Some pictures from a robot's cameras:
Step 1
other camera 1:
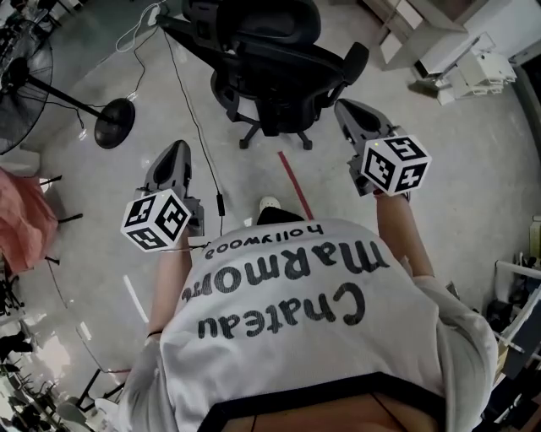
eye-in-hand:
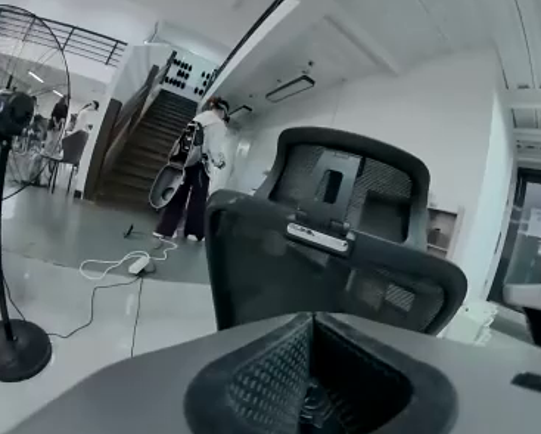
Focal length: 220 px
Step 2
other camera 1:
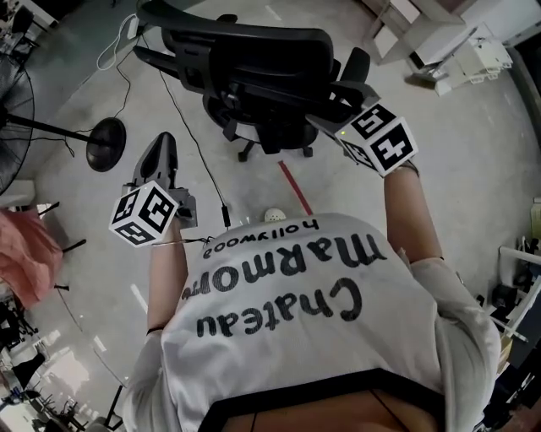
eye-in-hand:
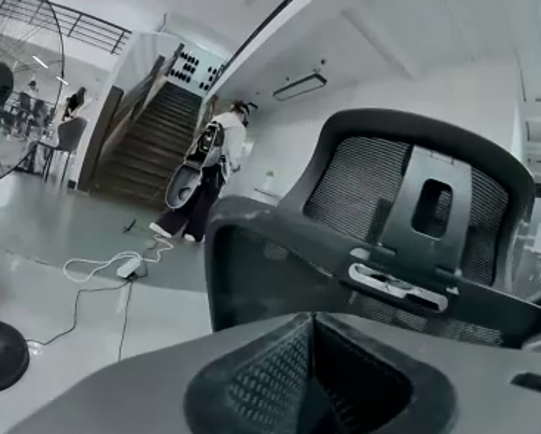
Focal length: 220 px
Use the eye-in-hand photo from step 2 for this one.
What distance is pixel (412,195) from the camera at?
approx. 15.7 centimeters

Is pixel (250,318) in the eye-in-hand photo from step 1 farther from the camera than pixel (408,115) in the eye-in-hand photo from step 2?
yep

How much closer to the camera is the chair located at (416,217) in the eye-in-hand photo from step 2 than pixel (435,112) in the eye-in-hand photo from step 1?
137.3 centimeters

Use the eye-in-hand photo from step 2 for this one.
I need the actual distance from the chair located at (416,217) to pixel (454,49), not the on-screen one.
approx. 245.6 centimeters

